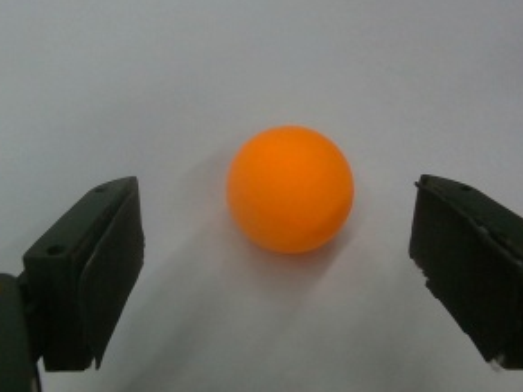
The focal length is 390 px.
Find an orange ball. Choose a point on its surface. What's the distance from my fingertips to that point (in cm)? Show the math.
Where the fingertips would meet: at (272, 202), depth ~ 11.4 cm
Orange ball: at (290, 187), depth ~ 10.8 cm
Ahead = object depth - fingertip depth = 10.8 - 11.4 = -0.6 cm
Right of the fingertips ~ 0.4 cm
Down from the fingertips ~ -0.4 cm
Total distance = sqrt(ahead**2 + right**2 + down**2) = sqrt((-0.6)**2 + 0.4**2 + (-0.4)**2) = 0.8 cm
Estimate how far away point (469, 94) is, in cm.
18.8
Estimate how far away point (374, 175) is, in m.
0.155
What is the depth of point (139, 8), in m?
0.200
